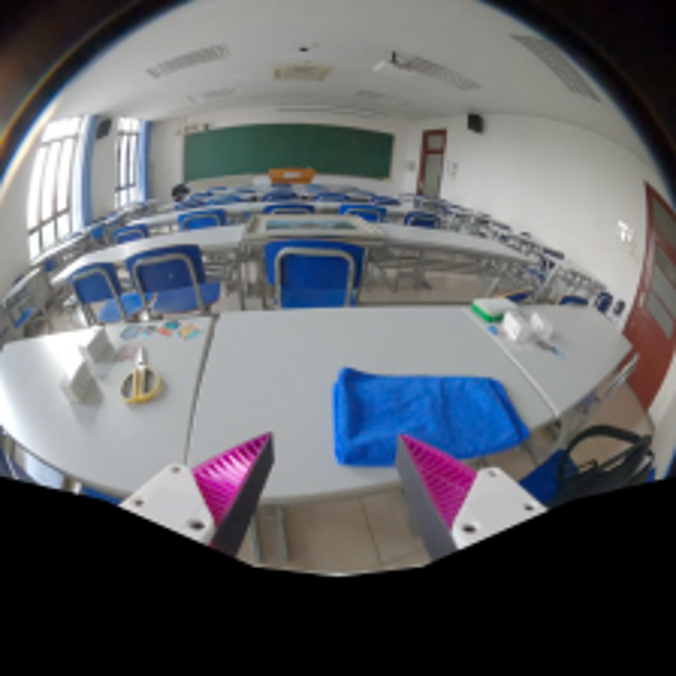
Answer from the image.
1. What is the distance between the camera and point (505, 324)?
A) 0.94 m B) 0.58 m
B)
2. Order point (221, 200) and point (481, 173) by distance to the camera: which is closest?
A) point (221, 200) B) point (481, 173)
A)
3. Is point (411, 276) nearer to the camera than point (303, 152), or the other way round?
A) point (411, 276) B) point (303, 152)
A)
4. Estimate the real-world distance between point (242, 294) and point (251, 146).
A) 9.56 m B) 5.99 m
B)
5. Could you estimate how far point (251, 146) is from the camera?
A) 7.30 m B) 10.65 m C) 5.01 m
C)
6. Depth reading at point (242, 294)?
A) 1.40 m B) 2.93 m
A)
